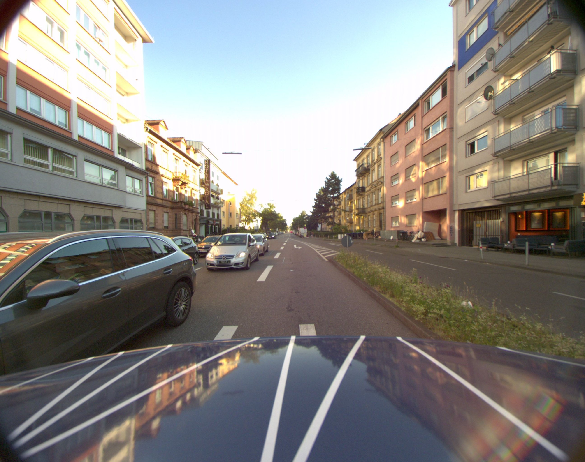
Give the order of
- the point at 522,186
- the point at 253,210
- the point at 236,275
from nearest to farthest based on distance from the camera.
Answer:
the point at 236,275, the point at 522,186, the point at 253,210

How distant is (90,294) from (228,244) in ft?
26.3

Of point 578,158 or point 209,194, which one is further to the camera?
point 209,194

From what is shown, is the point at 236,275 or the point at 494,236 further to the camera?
the point at 494,236

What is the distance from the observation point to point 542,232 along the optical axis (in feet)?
44.7

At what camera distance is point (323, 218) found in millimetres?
48564

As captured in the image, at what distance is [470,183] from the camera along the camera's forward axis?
16.7 meters

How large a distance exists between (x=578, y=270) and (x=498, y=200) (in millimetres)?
6755

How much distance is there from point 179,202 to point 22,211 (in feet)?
50.6

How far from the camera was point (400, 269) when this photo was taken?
29.8 ft

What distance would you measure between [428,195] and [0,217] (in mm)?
31642

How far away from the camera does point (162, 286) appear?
3.16 meters

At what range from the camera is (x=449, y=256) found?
13.3 metres

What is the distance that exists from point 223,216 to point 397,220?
3643 centimetres

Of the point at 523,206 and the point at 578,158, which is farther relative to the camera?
the point at 523,206

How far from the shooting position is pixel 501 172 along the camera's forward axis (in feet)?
45.3

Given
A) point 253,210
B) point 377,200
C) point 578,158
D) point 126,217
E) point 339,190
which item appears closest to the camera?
point 578,158

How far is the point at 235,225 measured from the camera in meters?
50.2

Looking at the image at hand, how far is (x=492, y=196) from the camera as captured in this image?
14.3 m

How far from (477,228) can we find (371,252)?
895 cm

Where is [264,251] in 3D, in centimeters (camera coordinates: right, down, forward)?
(-203, 123, 1415)

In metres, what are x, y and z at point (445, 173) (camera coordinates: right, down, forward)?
(13.71, -5.41, 18.49)

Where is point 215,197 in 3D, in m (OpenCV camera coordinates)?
(-16.15, -7.45, 42.44)
